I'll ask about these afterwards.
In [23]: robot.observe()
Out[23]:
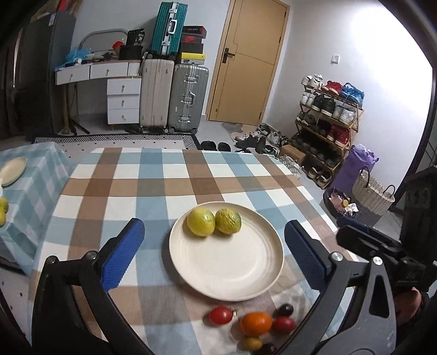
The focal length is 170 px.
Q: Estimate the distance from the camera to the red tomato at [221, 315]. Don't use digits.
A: twenty centimetres
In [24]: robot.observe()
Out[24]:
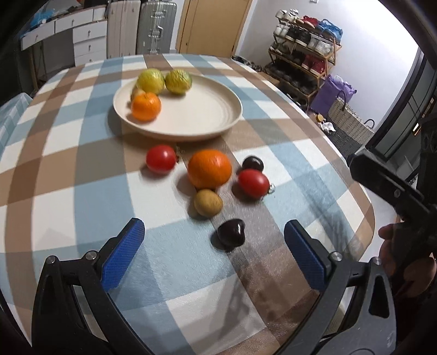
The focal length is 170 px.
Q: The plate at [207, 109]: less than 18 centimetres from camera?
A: no
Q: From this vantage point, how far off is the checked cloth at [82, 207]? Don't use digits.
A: sixteen centimetres
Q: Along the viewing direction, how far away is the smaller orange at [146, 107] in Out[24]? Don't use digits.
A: twenty-five centimetres
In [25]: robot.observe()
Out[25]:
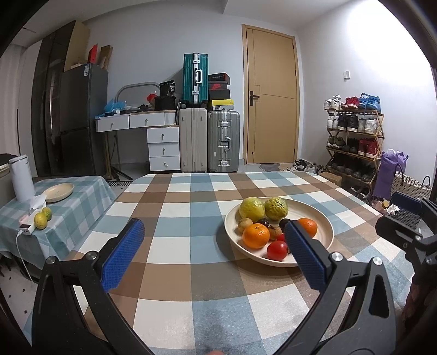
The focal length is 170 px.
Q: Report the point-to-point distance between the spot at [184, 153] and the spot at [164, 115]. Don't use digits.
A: fifty-eight centimetres
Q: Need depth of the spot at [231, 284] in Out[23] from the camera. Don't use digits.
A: twenty-eight centimetres
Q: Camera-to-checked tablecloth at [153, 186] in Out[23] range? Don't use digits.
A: forty-eight centimetres
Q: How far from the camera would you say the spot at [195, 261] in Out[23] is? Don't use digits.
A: thirty-one centimetres
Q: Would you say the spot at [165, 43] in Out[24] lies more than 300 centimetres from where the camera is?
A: no
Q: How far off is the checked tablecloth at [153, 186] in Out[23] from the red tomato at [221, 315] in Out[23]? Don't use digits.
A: thirty-nine centimetres
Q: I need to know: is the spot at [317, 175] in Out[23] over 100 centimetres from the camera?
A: yes
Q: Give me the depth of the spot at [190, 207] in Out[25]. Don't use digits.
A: forty-three centimetres
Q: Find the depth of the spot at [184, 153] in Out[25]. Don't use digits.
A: two hundred twenty-one centimetres
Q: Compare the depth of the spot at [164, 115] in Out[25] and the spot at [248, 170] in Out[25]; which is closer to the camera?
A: the spot at [164, 115] in Out[25]
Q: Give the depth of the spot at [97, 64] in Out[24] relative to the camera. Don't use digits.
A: forty-three centimetres
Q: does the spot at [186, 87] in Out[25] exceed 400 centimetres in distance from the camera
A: no
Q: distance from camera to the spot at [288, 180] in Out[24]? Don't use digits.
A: twenty-eight centimetres
